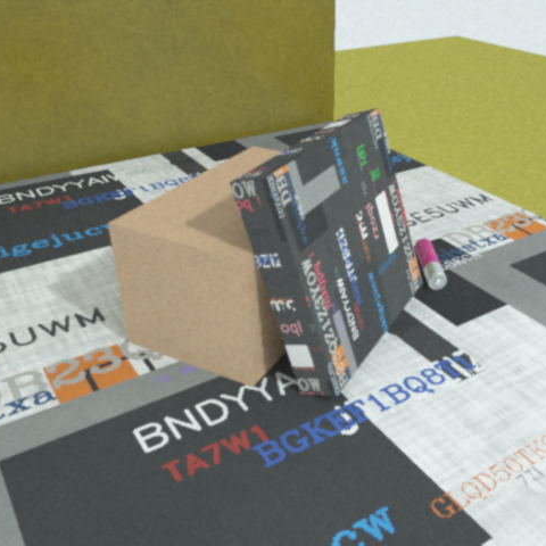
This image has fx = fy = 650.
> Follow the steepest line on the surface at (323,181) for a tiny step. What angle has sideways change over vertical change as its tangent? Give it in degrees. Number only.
18
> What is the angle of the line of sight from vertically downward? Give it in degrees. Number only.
60
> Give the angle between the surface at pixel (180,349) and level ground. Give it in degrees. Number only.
90
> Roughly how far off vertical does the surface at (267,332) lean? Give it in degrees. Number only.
0
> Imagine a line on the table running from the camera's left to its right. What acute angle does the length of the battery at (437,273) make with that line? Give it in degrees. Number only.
89
